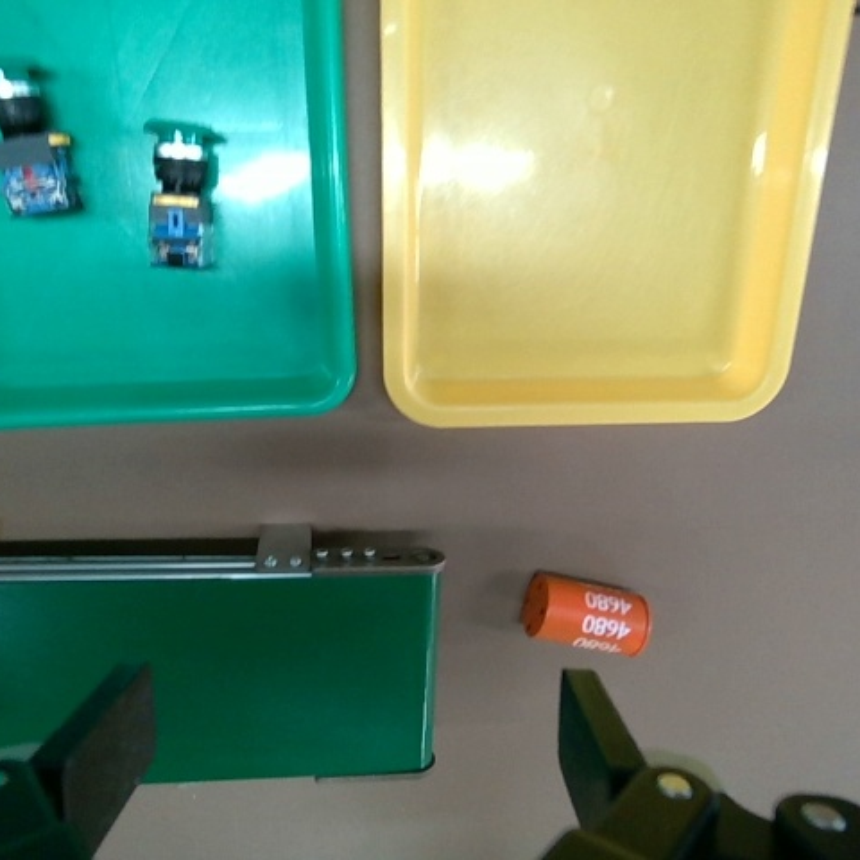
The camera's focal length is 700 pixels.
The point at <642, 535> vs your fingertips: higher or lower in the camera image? higher
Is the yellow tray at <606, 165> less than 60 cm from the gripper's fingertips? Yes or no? yes
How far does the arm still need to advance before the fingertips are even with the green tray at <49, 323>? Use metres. 0.276
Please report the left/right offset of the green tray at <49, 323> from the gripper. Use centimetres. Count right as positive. -20.9
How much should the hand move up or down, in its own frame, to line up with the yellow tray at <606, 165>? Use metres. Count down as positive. -0.193
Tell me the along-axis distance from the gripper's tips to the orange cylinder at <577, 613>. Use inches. 12.2
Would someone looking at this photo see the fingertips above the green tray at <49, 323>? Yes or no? no
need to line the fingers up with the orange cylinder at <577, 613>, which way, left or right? right
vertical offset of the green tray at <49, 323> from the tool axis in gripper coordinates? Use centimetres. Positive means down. -9.6
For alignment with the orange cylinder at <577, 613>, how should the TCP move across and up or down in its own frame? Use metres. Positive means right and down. [0.132, 0.104]
